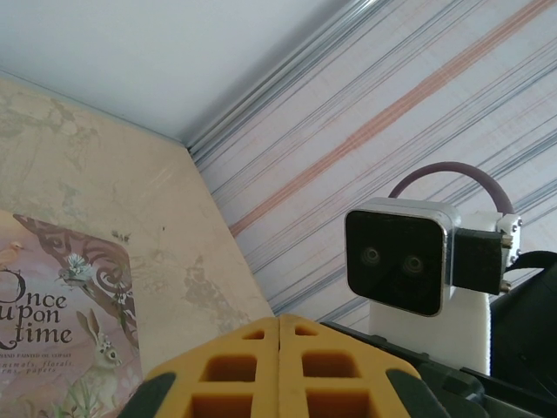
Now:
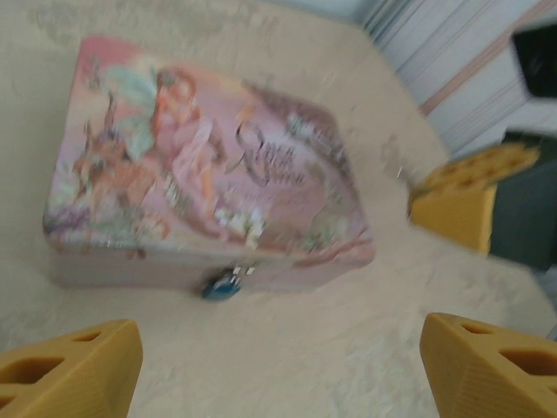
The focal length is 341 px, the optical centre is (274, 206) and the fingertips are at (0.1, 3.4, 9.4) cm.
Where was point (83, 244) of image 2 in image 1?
out of view
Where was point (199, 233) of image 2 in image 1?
out of view
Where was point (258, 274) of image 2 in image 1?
out of view
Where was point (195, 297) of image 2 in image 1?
out of view
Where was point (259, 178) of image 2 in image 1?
[3, 342]
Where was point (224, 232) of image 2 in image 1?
out of view
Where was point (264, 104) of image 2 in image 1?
[39, 242]
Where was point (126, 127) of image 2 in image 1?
out of view
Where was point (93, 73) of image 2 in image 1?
out of view
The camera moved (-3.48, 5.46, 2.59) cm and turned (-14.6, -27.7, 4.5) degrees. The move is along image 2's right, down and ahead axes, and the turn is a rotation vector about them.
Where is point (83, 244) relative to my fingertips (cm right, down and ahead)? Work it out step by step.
Same point in image 1: out of view, so can't triangulate
Estimated depth ≈ 18.4 cm
Right of the camera = (x - centre x) · depth / focal length = (83 - 274) · 18.4 / 341 = -10.3 cm
Down from the camera = (y - centre y) · depth / focal length = (244 - 206) · 18.4 / 341 = 2.1 cm
From the fingertips = (right, down, depth) - fingertips = (-10.3, 2.1, 18.4) - (0.1, 3.4, 9.4) = (-10.4, -1.3, 9.0) cm
Between the fingers? no
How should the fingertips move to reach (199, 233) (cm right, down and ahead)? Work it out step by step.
Same point in image 1: out of view, so can't triangulate
Estimated depth ≈ 22.1 cm
Right of the camera = (x - centre x) · depth / focal length = (199 - 274) · 22.1 / 341 = -4.9 cm
Down from the camera = (y - centre y) · depth / focal length = (233 - 206) · 22.1 / 341 = 1.7 cm
From the fingertips = (right, down, depth) - fingertips = (-4.9, 1.7, 22.1) - (0.1, 3.4, 9.4) = (-5.0, -1.7, 12.7) cm
Between the fingers? no
